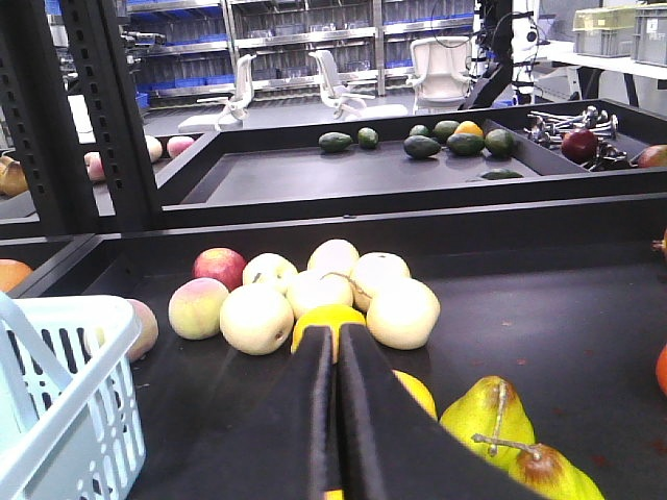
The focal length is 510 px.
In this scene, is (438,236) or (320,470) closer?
(320,470)

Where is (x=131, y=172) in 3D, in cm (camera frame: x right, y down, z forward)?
(-31.8, -10.1, 83.2)

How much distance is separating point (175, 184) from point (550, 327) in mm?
830

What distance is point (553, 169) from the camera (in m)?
1.107

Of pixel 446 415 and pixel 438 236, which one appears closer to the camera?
pixel 446 415

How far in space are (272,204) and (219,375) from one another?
1.267 ft

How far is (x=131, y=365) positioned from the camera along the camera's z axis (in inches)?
24.41

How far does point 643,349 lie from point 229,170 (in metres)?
1.096

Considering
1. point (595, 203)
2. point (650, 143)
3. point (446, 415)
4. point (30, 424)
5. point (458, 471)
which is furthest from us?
point (650, 143)

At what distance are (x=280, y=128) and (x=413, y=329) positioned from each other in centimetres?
113.5

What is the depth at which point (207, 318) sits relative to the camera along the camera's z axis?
25.24 inches

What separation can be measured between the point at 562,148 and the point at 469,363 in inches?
31.81

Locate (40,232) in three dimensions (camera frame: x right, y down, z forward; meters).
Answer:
(-0.531, -0.005, 0.955)

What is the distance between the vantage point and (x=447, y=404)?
510 millimetres

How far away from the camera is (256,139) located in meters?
1.591

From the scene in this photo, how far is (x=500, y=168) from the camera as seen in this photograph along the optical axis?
1223mm

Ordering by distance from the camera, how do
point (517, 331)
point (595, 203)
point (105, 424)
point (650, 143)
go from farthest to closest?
point (650, 143) → point (595, 203) → point (517, 331) → point (105, 424)

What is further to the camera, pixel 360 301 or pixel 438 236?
pixel 438 236

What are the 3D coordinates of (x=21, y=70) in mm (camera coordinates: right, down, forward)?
(-465, -250, 785)

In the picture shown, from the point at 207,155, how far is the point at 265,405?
1.394 meters

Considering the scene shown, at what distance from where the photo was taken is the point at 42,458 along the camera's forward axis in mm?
301

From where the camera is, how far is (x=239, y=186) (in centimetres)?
125.3

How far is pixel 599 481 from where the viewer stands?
0.414 meters
